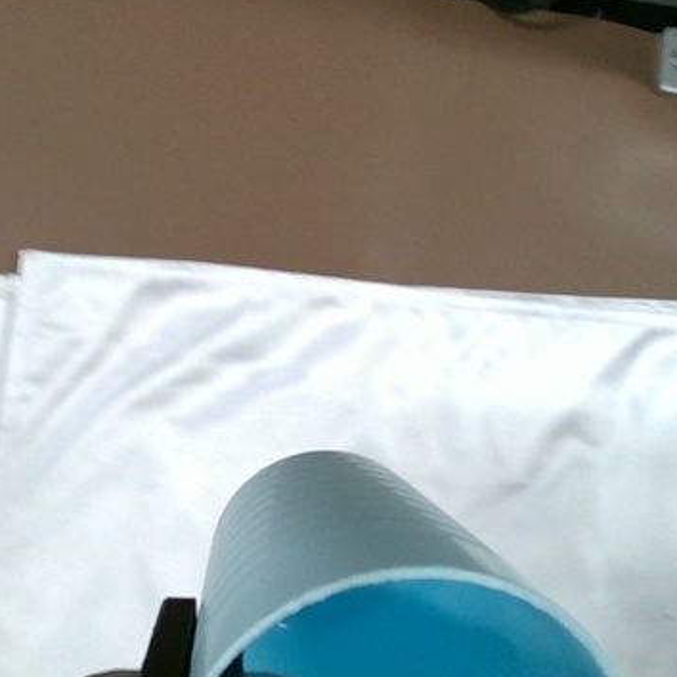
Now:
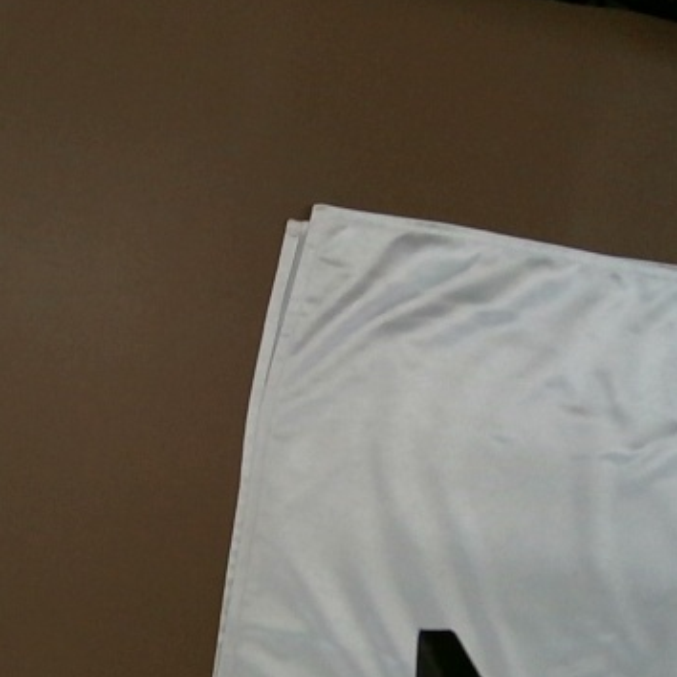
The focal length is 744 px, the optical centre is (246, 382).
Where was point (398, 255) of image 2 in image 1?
[141, 309]
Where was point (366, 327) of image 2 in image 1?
[110, 408]
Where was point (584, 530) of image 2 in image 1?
hidden
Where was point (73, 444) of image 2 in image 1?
out of view
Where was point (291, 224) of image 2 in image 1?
out of view
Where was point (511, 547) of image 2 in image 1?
hidden
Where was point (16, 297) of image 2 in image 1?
out of view
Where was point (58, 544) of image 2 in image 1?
out of view
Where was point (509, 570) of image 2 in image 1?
out of view
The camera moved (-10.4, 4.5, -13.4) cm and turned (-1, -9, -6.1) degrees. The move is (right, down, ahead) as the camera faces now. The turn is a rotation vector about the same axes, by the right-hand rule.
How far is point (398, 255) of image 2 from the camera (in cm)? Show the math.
In image 1: (141, 309)
Lens distortion: small
Without the rotation = (141, 309) rotated by (1, 9, 6.1) degrees = (267, 292)
Parallax in x = 267 - 398 = -131 px
Pixels from centre = 267 - 246 = 21 px
Depth = (focal length * move right - pixels from centre * move ahead) / parallax = (744 * (-10.4) - 21 * (-13.4)) / (-131) = (-7737.6 - (-281.4)) / (-131) = -7456.2 / (-131) = 56.9 cm
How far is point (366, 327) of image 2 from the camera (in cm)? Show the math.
In image 1: (110, 408)
Lens distortion: small
Without the rotation = (110, 408) rotated by (1, 9, 6.1) degrees = (227, 386)
Parallax in x = 227 - 366 = -139 px
Pixels from centre = 227 - 246 = -19 px
Depth = (focal length * move right - pixels from centre * move ahead) / parallax = (744 * (-10.4) - (-19) * (-13.4)) / (-139) = (-7737.6 - 254.6) / (-139) = -7992.2 / (-139) = 57.5 cm
